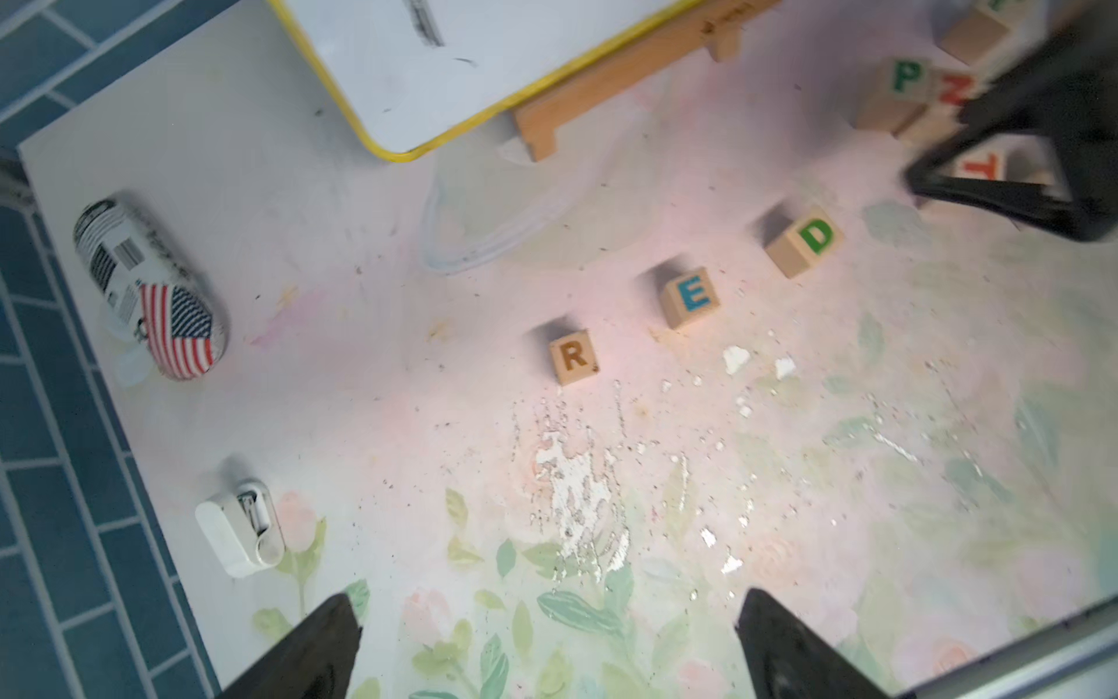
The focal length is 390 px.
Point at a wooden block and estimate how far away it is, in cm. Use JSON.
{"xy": [572, 350], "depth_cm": 27.7}
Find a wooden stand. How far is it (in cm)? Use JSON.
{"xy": [708, 25], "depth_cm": 25.1}
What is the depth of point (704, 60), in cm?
30.2
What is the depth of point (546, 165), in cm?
31.1
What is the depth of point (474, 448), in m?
0.31
